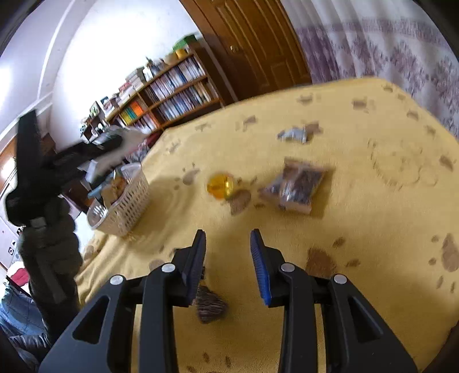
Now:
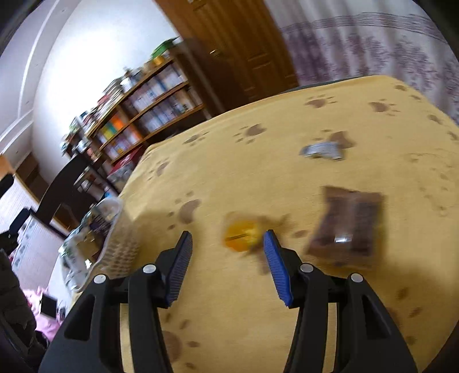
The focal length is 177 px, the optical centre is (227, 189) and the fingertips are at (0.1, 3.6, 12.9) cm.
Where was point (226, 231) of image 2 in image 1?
[209, 181]
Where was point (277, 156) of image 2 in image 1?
[262, 139]
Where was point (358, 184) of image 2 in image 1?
[316, 159]
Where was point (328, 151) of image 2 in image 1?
[300, 136]
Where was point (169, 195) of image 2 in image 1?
[177, 166]
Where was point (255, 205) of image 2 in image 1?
[236, 171]
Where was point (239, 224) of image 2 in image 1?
[218, 177]
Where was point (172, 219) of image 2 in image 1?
[177, 182]
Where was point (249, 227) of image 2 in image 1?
[225, 180]
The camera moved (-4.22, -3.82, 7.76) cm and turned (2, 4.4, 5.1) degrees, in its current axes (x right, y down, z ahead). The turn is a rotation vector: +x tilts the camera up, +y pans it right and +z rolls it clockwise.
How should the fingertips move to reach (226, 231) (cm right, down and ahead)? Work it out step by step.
Same point in image 1: (209, 181)
Lens distortion: small
With the camera's turn undone = (209, 181) rotated by (-2, -4.4, -5.1) degrees = (195, 189)
Parallax in y = 189 - 231 = -42 px
Pixels from centre = 189 - 189 = 0 px
Depth = (focal length × move down - pixels from centre × move ahead) / parallax = (177 × (-3.82) - 0 × 7.76) / (-42) = (-676.14 - 0) / (-42) = -676.14 / (-42) = 16.1 cm
Right of the camera = (x - centre x) × depth / focal length = (226 - 227) × 16.1 / 177 = -0.1 cm
Down from the camera = (y - centre y) × depth / focal length = (231 - 189) × 16.1 / 177 = 3.8 cm
Offset = (right, down, depth) - fingertips = (-0.1, 3.8, 16.1) - (0.1, 3.6, 12.9) = (-0.2, 0.2, 3.2) cm
Would the fingertips close on that exact spot? no
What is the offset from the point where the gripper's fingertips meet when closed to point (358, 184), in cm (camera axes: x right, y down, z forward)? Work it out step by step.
Same point in image 1: (316, 159)
Lens distortion: too large to triangulate
Depth by eye ≈ 15.7 cm
Right of the camera ≈ 14.5 cm
Down from the camera ≈ -0.5 cm
Offset = (right, down, depth) - fingertips = (14.5, -0.5, 15.7) - (0.1, 3.6, 12.9) = (14.4, -4.1, 2.8) cm
Would the fingertips close on that exact spot? no
